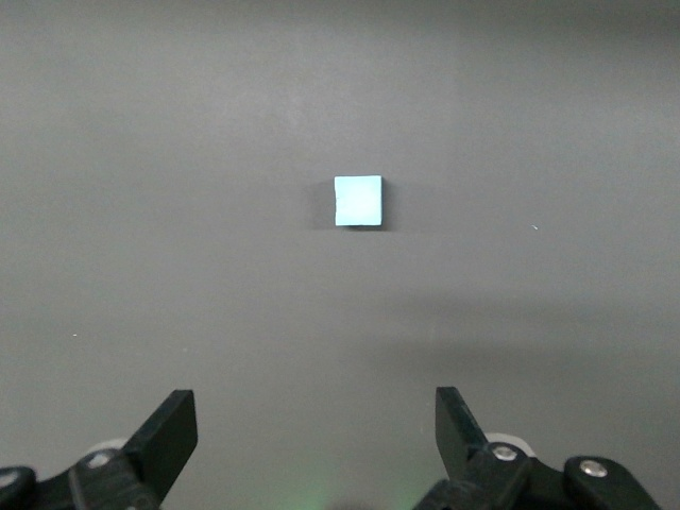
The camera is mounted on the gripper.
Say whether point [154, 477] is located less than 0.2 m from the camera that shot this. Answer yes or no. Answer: yes
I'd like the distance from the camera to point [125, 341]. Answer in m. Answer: 0.648
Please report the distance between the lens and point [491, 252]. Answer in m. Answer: 0.565
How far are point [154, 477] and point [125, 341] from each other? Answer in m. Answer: 0.606
